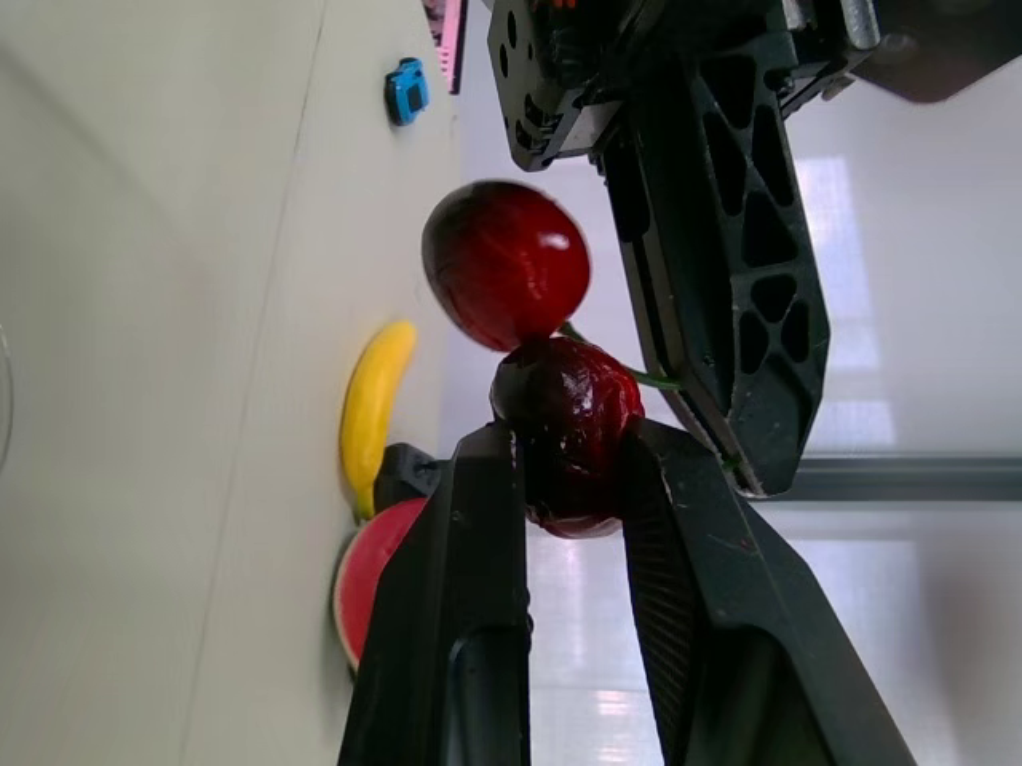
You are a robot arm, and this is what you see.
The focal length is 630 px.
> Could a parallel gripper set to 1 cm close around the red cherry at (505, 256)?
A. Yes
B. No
B
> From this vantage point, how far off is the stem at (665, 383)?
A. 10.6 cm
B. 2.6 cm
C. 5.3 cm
A
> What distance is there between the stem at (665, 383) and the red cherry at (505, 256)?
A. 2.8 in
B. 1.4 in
B
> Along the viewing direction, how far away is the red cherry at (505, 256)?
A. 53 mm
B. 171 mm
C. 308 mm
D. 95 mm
D
